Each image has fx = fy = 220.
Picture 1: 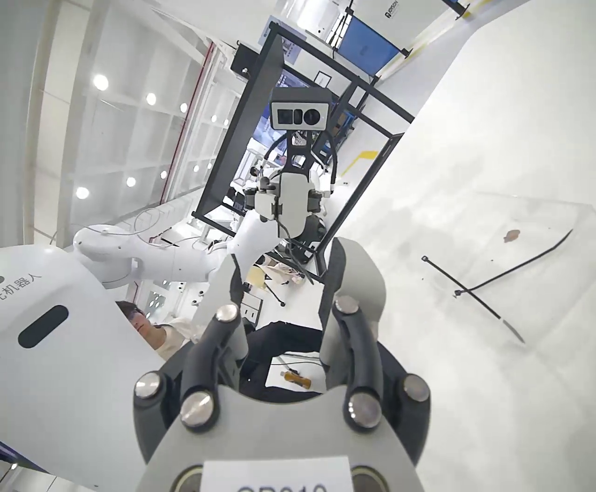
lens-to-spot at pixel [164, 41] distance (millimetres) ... 2252
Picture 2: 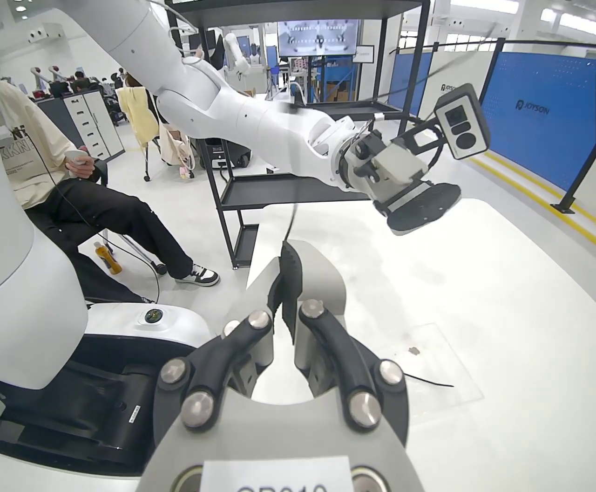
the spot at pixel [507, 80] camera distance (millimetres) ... 1352
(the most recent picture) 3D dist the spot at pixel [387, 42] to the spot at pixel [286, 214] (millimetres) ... 2393
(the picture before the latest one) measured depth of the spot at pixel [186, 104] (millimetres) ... 3136
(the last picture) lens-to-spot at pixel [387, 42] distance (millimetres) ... 1950
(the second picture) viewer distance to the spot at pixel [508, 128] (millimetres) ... 1408
